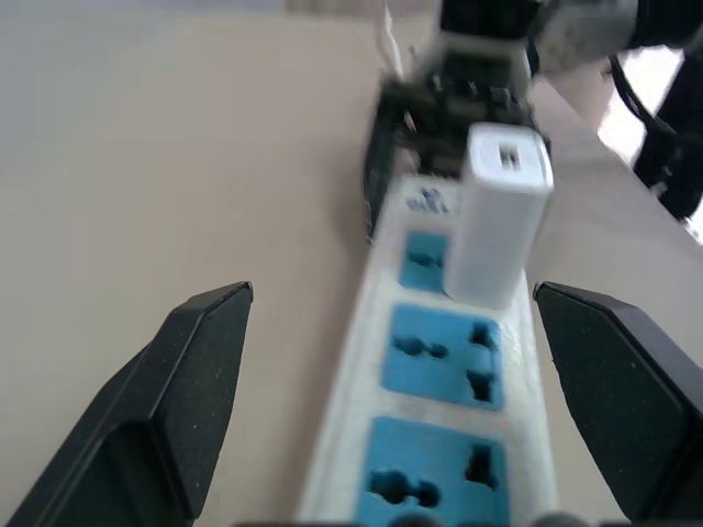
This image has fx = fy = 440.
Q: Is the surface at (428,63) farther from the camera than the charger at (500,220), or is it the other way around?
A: the surface at (428,63)
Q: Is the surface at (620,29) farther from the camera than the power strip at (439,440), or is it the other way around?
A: the surface at (620,29)
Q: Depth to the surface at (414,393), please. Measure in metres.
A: 0.114 metres
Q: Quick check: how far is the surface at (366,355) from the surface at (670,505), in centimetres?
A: 7.5 centimetres
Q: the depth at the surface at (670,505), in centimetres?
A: 6.3 centimetres
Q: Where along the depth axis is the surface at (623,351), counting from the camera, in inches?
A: 2.8 inches
